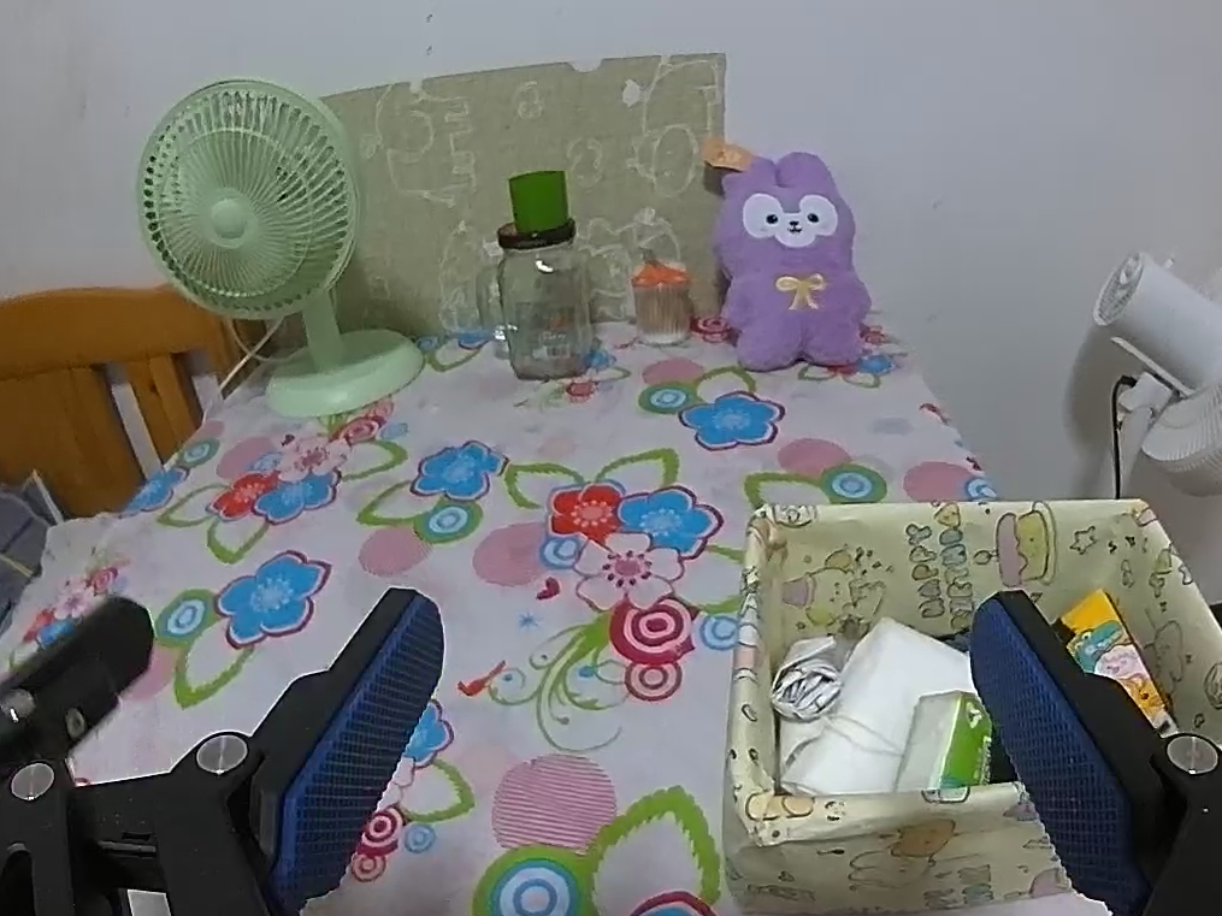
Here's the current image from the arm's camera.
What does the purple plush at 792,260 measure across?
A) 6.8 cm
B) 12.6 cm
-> B
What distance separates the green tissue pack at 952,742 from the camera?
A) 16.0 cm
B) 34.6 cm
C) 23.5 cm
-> C
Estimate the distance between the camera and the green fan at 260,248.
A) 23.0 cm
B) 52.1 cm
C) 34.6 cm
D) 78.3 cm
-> B
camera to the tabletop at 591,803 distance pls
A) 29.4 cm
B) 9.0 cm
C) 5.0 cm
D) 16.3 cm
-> A
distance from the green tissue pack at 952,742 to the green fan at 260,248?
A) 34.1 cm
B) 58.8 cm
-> B
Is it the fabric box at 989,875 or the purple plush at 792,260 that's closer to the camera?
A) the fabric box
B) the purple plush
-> A
